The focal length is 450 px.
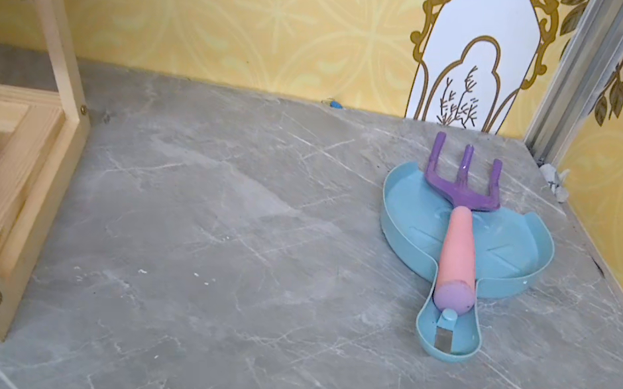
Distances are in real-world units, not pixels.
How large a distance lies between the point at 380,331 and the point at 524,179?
0.26m

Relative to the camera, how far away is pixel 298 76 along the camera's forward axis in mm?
512

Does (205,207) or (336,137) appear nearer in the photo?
(205,207)

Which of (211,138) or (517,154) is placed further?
(517,154)

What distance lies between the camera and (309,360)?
0.832 feet

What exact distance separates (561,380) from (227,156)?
0.982 feet

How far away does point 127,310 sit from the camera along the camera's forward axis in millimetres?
263

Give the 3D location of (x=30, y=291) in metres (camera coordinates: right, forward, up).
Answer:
(-0.148, 0.264, -0.051)

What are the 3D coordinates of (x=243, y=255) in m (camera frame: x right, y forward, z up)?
(-0.043, 0.309, -0.039)

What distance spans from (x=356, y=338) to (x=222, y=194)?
14.8 centimetres

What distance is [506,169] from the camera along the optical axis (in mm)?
456

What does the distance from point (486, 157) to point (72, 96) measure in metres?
0.36

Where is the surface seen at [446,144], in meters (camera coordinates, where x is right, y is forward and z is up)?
(0.146, 0.473, 0.049)

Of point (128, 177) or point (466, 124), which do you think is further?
point (466, 124)

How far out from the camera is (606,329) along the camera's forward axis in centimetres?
30.4

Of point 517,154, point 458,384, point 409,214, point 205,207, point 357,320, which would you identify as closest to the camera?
point 458,384

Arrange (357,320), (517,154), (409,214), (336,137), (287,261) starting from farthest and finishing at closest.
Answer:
(517,154)
(336,137)
(409,214)
(287,261)
(357,320)

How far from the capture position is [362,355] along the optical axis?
260mm

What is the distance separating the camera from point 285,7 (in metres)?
0.47

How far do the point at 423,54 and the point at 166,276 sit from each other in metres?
0.35

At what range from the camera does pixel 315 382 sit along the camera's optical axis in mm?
243

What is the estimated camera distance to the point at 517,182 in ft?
1.44

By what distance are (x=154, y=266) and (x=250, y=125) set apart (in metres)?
0.17
